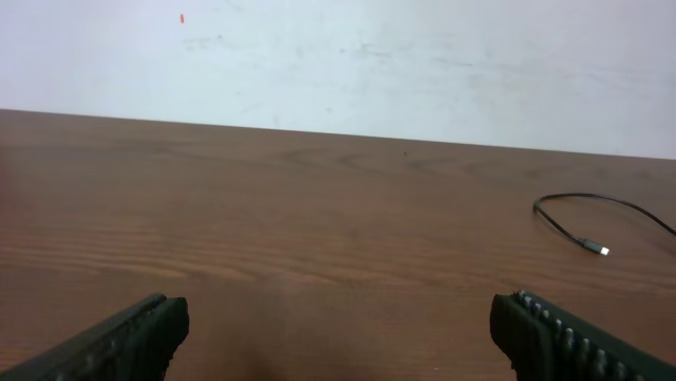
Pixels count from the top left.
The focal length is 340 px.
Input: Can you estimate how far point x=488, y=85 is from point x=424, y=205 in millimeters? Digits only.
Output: 283
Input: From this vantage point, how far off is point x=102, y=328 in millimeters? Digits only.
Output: 71
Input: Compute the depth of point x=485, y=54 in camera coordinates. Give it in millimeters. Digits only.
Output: 557
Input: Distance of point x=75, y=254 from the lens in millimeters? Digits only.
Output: 319
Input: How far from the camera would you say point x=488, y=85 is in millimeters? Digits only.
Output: 584
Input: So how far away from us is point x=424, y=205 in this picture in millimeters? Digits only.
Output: 445
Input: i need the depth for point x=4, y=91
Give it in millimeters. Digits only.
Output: 554
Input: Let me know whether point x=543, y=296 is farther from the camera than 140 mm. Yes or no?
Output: yes
